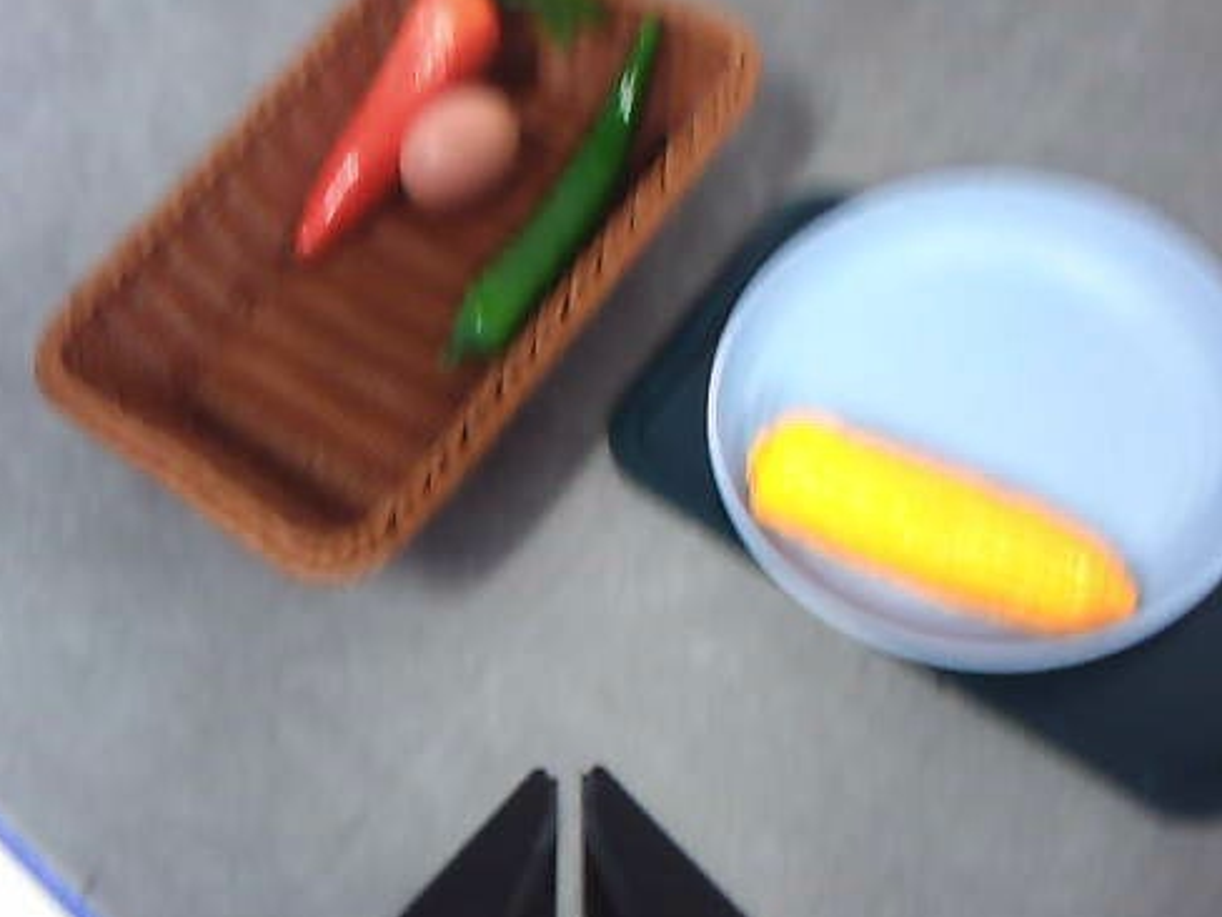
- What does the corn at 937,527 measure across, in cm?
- Approx. 4.8 cm
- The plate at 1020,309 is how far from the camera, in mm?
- Approx. 460 mm
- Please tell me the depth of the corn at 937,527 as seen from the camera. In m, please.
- Approx. 0.389 m
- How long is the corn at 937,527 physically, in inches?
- Approx. 5.5 in
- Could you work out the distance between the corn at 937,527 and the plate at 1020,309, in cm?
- Approx. 12.7 cm
